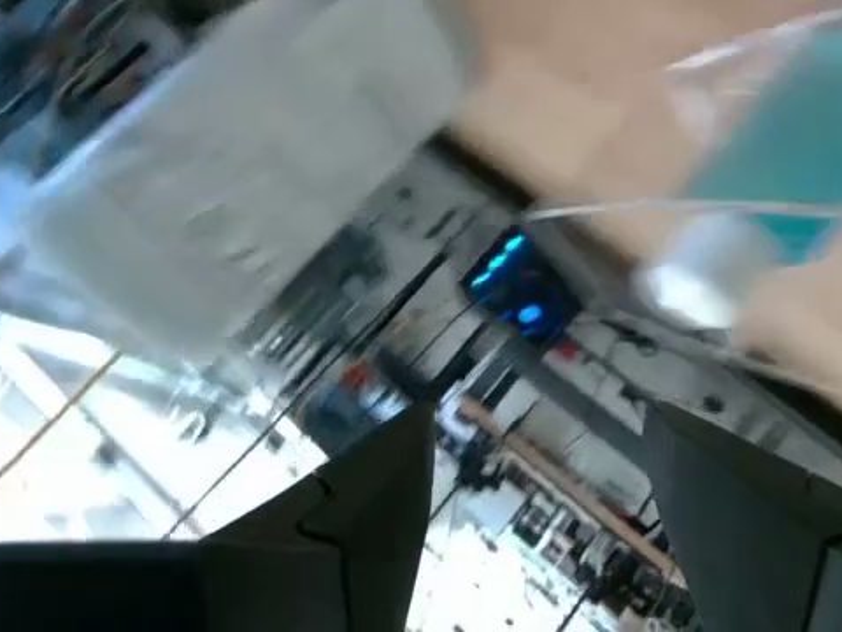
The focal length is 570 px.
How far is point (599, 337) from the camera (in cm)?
280.7
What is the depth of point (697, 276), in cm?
12.5
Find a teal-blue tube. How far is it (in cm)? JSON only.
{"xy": [823, 123], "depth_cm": 13.5}
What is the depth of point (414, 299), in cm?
321.8
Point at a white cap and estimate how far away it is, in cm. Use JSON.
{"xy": [695, 281], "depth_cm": 12.5}
